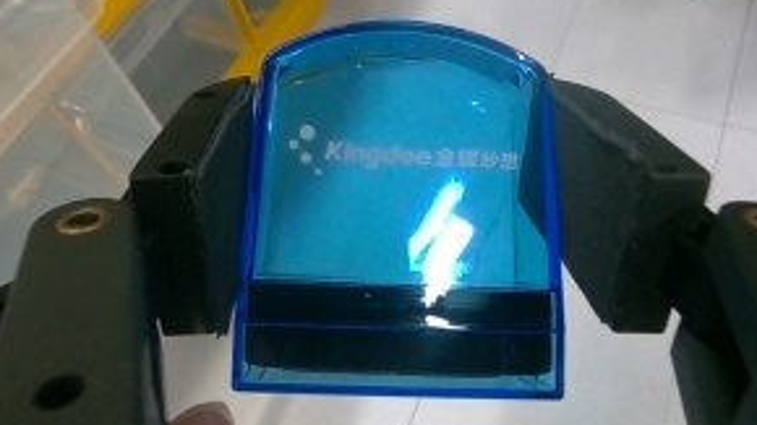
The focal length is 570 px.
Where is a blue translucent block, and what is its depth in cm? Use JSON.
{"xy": [400, 295], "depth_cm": 9.2}
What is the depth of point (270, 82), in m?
0.101
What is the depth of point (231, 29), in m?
0.331
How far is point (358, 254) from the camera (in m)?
0.094
